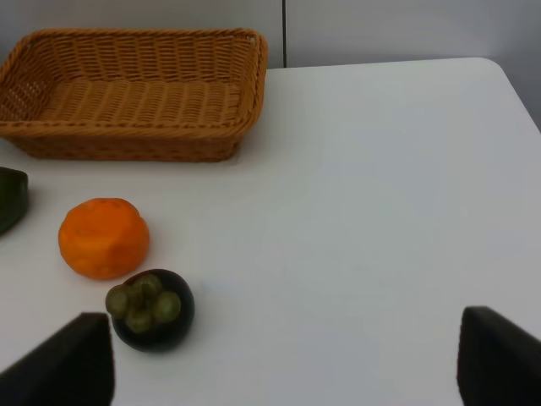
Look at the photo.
> After a 10cm push forward along its pointing axis, is the end effector still shy of the mangosteen at (x=153, y=310)? Answer yes or no.
yes
> Is the separation between the orange at (x=104, y=239) and the tool tip below 20cm? Answer yes or no.
no
> is the mangosteen at (x=153, y=310) on the gripper's right side
Answer yes or no.
no
